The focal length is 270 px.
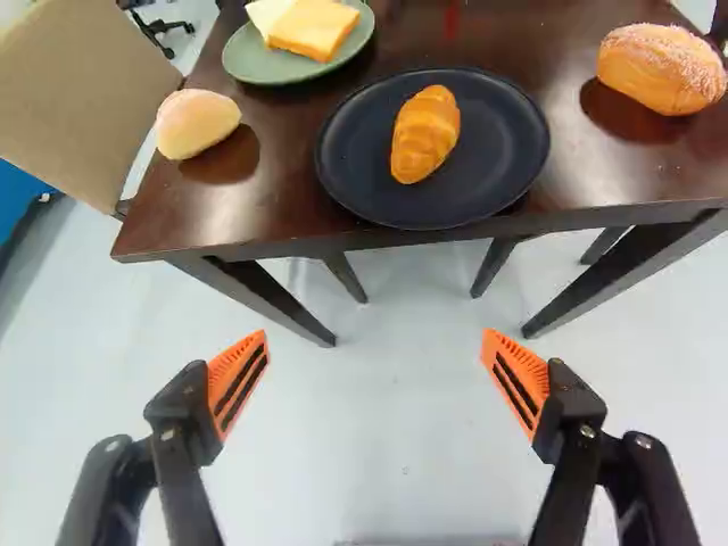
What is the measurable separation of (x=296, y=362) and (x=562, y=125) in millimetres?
889

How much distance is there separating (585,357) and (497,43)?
839 millimetres

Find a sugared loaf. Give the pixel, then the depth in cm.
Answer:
(662, 68), 24.6 cm

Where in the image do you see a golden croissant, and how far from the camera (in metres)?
[427,135], 0.258 metres

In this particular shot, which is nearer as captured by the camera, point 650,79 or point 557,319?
point 650,79

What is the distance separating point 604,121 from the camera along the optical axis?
11.01 inches

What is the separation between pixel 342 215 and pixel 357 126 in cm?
12.4

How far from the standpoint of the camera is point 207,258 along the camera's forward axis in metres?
0.341

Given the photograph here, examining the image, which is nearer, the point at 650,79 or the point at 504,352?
the point at 504,352

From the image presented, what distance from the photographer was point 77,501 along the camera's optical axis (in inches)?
3.21

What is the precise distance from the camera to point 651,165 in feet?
0.820

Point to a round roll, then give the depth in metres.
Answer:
(196, 124), 0.303 metres

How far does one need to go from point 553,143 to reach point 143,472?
1.284 feet

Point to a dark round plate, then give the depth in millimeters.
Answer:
(501,171), 267 millimeters

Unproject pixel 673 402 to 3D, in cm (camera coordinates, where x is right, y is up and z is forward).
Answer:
(83.2, -32.5, 72.5)

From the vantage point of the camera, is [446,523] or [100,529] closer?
[100,529]

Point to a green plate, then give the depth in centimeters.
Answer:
[256, 63], 38.9 centimeters

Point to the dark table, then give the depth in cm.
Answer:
(279, 222), 28.1 cm

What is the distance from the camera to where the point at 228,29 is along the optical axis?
0.467m

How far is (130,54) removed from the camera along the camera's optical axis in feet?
1.907

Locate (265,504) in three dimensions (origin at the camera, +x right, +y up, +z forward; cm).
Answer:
(-31.5, -62.5, 76.5)

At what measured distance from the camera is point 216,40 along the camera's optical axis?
1.491 feet

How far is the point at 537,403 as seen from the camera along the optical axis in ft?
0.394
